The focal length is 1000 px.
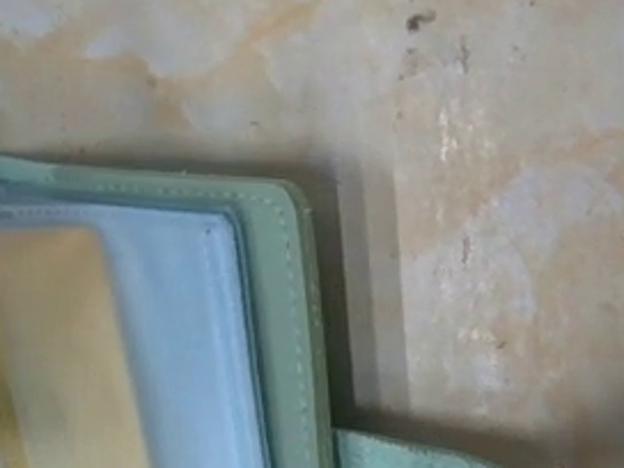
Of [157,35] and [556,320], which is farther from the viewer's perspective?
[157,35]

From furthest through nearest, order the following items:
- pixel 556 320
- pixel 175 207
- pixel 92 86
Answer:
pixel 92 86, pixel 175 207, pixel 556 320

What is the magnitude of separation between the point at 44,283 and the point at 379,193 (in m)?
0.063

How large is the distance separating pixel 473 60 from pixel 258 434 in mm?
70

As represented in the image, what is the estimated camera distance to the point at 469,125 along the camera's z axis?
0.149m

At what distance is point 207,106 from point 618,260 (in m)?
0.077

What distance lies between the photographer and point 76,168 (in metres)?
0.201

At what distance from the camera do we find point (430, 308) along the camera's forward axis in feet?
0.523

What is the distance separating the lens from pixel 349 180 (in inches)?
6.46

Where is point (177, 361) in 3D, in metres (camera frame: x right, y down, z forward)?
(-0.021, 0.022, 0.175)

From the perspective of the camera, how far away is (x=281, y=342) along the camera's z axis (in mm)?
167

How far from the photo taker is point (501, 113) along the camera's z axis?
145 millimetres

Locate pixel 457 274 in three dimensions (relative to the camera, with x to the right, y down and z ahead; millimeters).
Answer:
(23, 6, 155)

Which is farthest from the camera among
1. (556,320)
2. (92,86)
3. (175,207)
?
(92,86)

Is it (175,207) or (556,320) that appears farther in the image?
(175,207)

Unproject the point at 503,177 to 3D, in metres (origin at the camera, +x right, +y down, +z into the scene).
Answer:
(0.028, -0.008, 0.146)

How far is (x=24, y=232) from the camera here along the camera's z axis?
18.7 cm

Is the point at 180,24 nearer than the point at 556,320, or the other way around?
the point at 556,320

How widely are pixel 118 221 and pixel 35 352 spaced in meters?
0.034

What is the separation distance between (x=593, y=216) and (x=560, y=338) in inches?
0.77

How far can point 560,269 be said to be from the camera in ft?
0.469

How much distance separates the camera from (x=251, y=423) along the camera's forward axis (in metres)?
0.169

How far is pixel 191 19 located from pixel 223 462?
0.243 ft
